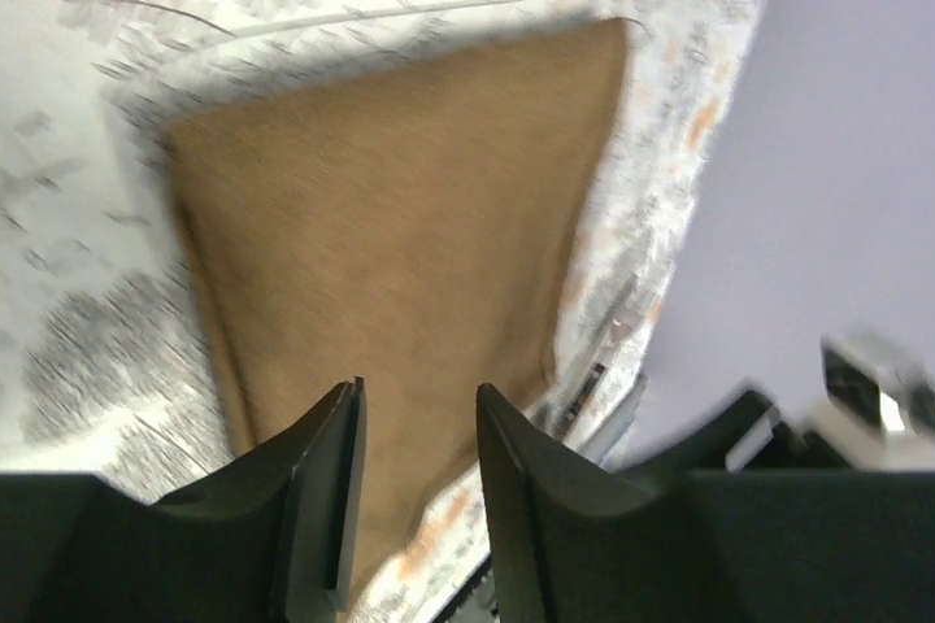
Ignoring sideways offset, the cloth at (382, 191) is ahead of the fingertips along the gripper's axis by 6.7 centimetres.
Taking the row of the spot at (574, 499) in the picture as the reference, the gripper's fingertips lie above it.
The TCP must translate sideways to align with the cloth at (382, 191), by 1.2 centimetres left.
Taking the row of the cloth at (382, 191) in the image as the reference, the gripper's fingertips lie below it.
